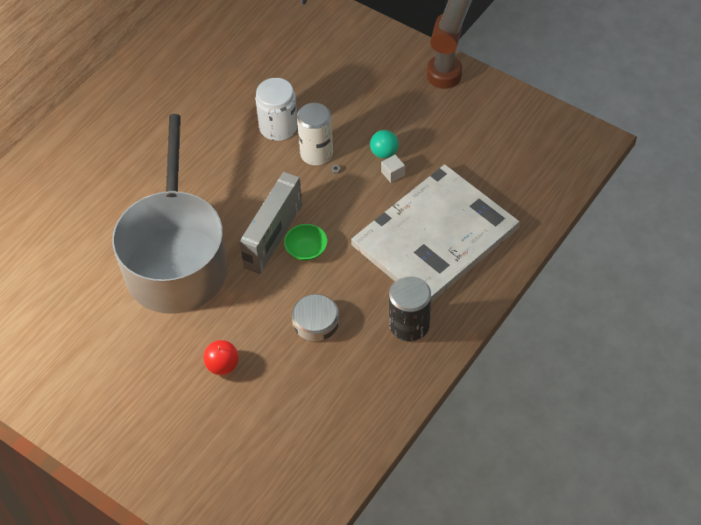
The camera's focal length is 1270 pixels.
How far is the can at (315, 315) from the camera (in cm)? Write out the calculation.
True size ≈ 8.8 cm
Endpoints: (315, 294), (315, 340)
Size in pixels = 340 - 294 = 46 px
Depth = focal length × true size / size in pixels = 1270 × 8.8 / 46 = 243.0 cm
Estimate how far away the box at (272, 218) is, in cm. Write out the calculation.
True size ≈ 19.8 cm
Endpoints: (243, 267), (298, 178)
Size in pixels = √((298 - 243)² + (267 - 178)²) = 105 px
Depth = focal length × true size / size in pixels = 1270 × 19.8 / 105 = 239.5 cm
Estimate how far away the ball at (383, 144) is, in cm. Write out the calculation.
True size ≈ 5.5 cm
Endpoints: (370, 144), (398, 144)
Size in pixels = 398 - 370 = 28 px
Depth = focal length × true size / size in pixels = 1270 × 5.5 / 28 = 249.5 cm
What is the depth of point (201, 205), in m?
2.360
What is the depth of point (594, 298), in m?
3.419
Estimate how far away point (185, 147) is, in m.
2.568
